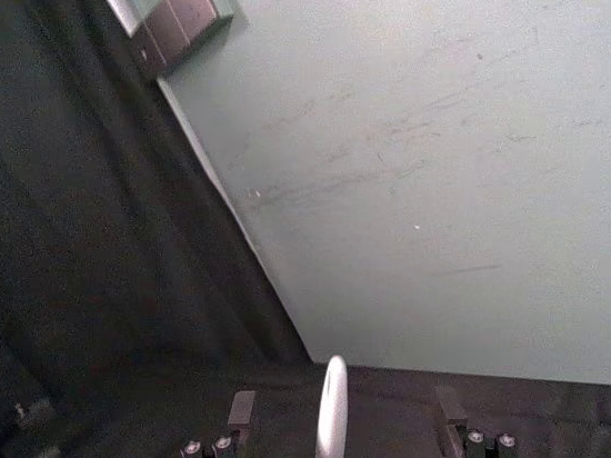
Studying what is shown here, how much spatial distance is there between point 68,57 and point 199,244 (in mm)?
441

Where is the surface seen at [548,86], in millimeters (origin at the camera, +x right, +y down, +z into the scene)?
(292, -171, 520)

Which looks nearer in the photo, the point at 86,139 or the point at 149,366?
the point at 149,366

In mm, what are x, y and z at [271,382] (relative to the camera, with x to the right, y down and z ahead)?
(-42, 192, 540)

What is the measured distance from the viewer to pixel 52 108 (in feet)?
2.77

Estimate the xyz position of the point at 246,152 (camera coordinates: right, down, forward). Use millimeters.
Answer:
(-118, -151, 880)

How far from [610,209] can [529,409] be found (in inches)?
13.47

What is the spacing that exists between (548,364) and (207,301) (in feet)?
2.25

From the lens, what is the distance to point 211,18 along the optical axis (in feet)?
2.37

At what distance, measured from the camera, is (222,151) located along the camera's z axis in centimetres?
92.1

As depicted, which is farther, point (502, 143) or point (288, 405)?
point (502, 143)

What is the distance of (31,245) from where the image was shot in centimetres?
83.2

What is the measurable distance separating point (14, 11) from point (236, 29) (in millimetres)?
418

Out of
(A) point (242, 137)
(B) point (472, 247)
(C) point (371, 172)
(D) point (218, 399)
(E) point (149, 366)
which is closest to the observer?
(D) point (218, 399)

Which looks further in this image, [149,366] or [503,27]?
[149,366]

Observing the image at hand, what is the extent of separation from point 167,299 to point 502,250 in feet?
2.24

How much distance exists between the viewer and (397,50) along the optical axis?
1.998 feet

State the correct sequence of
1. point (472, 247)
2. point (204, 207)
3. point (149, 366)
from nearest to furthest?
point (472, 247) < point (149, 366) < point (204, 207)

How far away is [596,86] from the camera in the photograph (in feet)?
1.61

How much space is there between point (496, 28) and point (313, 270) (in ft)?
1.83

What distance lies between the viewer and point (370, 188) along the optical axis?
74.2cm

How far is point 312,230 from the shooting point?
86.9 centimetres

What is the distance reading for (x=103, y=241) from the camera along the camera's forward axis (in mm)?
897
